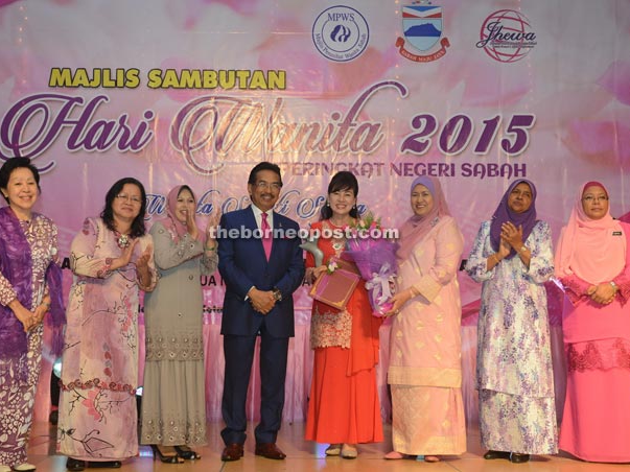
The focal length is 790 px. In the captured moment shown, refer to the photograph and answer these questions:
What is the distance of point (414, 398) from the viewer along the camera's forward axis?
4363 millimetres

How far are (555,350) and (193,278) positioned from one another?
312 cm

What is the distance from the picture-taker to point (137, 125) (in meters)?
6.11

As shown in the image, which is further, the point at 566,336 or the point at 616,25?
the point at 616,25

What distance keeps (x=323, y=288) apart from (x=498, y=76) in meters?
2.77

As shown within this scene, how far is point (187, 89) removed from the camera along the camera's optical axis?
6.13 m

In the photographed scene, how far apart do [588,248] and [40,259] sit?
3058 millimetres

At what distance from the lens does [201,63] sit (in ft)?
20.1

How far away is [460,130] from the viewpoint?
618 centimetres

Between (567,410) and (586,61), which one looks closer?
(567,410)

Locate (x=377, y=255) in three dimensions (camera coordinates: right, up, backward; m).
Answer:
(0.35, -0.11, -4.40)

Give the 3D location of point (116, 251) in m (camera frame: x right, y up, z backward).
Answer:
(-1.06, -0.08, -4.19)

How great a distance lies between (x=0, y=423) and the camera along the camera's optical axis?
12.9 feet

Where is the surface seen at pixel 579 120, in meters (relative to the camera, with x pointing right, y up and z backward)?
(2.07, 0.90, -6.23)

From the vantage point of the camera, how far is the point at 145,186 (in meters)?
6.11

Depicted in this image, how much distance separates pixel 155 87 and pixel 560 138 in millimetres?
3187

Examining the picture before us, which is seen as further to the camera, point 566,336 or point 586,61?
point 586,61

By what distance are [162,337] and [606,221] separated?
2633mm

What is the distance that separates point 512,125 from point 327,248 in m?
2.41

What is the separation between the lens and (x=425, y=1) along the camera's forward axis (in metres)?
6.21

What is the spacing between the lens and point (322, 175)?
6185 mm
